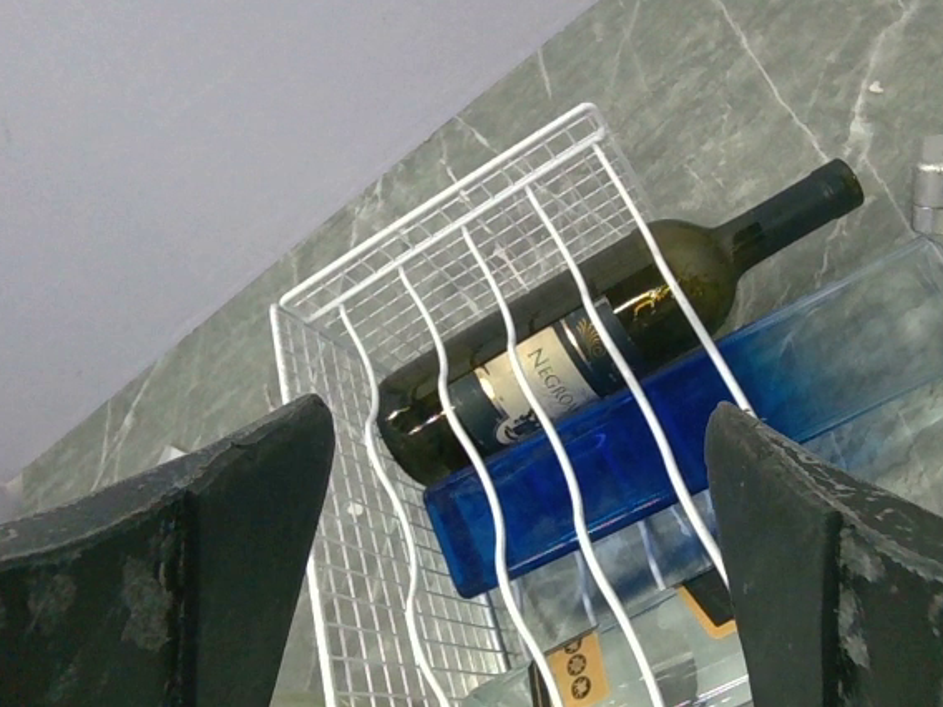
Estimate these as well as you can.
> Does moving the blue bottle seen at (776, 390) leftward, as the camera sees it, eat into the gap between it and the dark green wine bottle seen at (578, 355)?
Yes.
> If the aim is to nudge the dark green wine bottle seen at (578, 355) so it ends up nearer the blue bottle seen at (776, 390), should the gripper contact the dark green wine bottle seen at (578, 355) on its left or right side from the camera's perspective?
Left.
